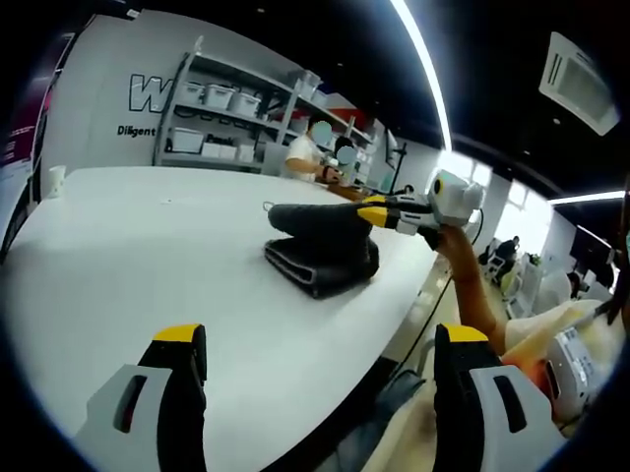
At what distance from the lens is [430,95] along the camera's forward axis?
2926mm

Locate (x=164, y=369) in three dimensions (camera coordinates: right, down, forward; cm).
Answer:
(-14.1, 12.3, 12.2)

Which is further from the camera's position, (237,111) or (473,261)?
(237,111)

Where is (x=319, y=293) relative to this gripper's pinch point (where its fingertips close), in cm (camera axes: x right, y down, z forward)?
(0.4, 3.9, 19.1)

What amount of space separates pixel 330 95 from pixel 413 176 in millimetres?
3520

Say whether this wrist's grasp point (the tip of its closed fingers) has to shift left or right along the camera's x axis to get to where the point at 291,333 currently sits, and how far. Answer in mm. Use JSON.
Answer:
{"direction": "left", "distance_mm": 29}

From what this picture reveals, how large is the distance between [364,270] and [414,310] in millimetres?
1994

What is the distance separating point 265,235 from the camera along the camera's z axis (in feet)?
1.55

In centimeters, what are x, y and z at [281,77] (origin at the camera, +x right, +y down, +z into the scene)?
(-60.6, -256.9, 261.9)

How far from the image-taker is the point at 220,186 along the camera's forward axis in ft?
2.51

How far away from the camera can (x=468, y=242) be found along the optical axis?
0.29 m

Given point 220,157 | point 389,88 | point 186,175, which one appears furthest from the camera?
point 389,88

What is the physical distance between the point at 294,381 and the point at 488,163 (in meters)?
6.76

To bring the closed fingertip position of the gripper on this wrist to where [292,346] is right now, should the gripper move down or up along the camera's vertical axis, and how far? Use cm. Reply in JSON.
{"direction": "down", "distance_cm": 7.5}

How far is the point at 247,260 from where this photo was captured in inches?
13.86

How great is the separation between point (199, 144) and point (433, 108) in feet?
14.48

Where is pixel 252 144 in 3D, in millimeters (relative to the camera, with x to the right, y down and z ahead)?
(-1029, -1434, 2920)

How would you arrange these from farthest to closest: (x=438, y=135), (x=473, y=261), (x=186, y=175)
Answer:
(x=438, y=135) > (x=186, y=175) > (x=473, y=261)

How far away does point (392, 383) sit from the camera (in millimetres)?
310

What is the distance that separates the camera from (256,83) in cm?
213.3

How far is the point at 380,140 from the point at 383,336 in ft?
19.57

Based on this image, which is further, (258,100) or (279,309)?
(258,100)

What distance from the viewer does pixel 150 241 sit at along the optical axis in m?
0.28

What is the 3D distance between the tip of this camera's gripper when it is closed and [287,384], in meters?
0.10

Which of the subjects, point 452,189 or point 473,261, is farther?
point 473,261

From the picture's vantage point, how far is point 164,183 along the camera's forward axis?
0.60 meters

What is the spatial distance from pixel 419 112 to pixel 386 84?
1274 millimetres
